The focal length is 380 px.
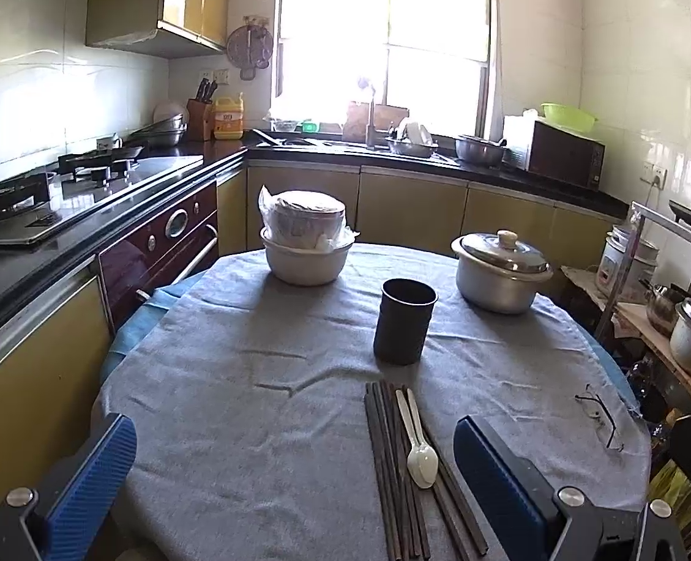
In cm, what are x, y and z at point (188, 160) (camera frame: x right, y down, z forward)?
(-44.2, -35.5, 97.9)

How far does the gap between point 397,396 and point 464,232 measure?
3.731 ft

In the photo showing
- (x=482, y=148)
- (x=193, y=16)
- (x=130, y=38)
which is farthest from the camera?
(x=482, y=148)

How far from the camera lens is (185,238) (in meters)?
0.814

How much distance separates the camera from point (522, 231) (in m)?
1.448

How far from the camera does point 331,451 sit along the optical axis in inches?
14.96

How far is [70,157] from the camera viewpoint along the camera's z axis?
31.19 inches

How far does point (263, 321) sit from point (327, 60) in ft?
5.480

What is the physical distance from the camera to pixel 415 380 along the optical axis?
507 millimetres

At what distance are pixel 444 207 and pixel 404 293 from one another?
969 mm

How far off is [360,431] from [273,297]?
33.2 cm

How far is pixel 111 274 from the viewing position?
20.12 inches

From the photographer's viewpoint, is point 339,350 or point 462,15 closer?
point 339,350

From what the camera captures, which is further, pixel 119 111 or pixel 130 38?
pixel 119 111

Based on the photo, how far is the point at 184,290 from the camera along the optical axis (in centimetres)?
65.8

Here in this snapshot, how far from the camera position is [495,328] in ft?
2.156

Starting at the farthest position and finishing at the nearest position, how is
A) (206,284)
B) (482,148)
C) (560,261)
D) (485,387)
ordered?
1. (482,148)
2. (560,261)
3. (206,284)
4. (485,387)

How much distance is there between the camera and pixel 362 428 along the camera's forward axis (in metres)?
0.415

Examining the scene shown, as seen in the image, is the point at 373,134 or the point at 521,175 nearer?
the point at 521,175

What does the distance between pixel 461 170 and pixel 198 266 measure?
3.383 feet

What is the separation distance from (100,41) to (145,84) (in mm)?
501

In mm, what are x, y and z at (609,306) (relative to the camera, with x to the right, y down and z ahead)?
(806, 57, 931)

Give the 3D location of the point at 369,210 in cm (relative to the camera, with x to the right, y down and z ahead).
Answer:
(9.7, -27.0, 143.2)
